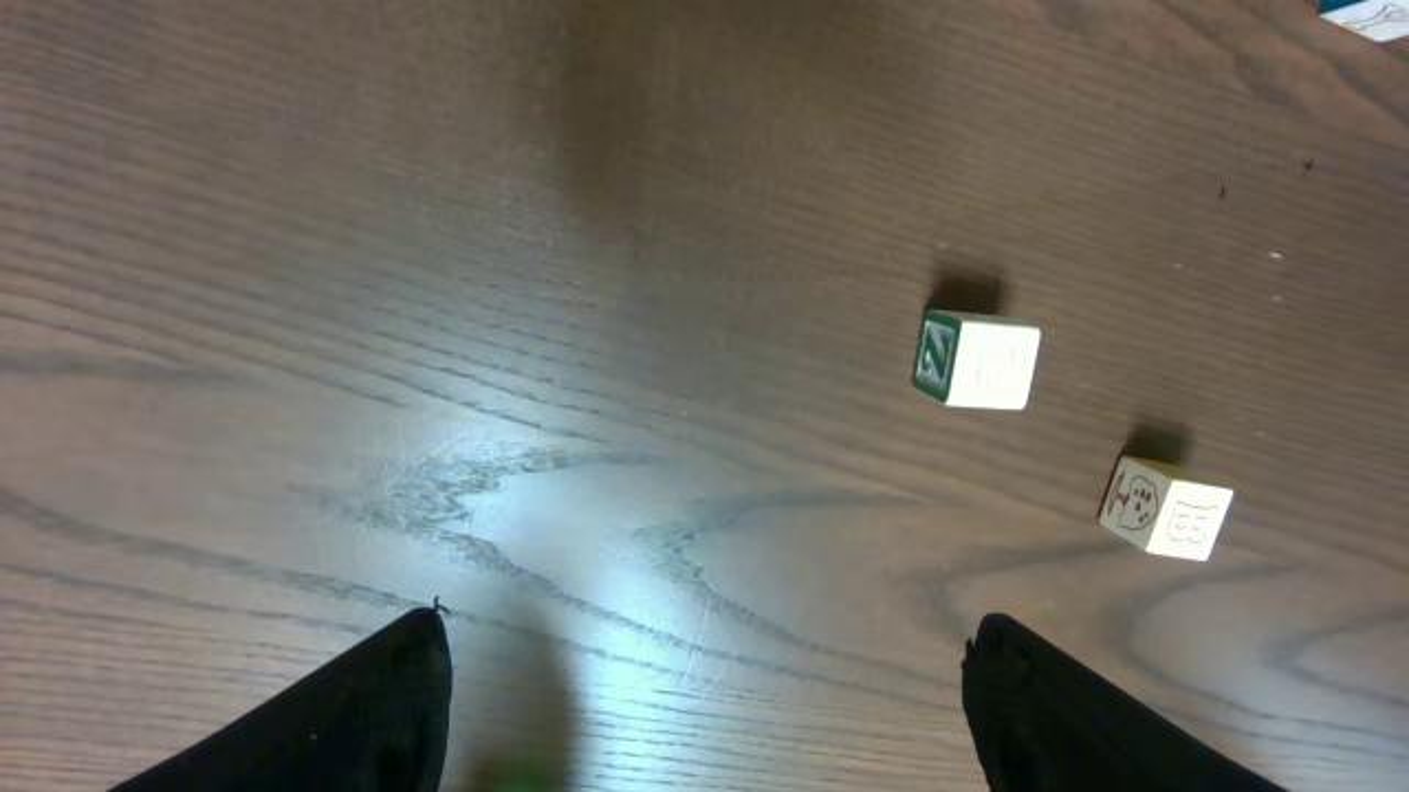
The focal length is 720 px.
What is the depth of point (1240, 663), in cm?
33.6
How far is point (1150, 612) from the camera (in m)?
0.320
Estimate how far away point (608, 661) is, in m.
0.282
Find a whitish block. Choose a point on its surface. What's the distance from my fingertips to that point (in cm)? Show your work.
Where the fingertips would meet: pixel (702, 650), depth ≈ 9.5 cm
Whitish block: pixel (1161, 509), depth ≈ 26.8 cm
Forward = object depth - fingertip depth = 26.8 - 9.5 = 17.3 cm
Right of the fingertips ≈ 17.1 cm
Down from the fingertips ≈ 0.8 cm
Distance = √(forward² + right² + down²) = √(17.3² + 17.1² + 0.8²) = 24.3 cm
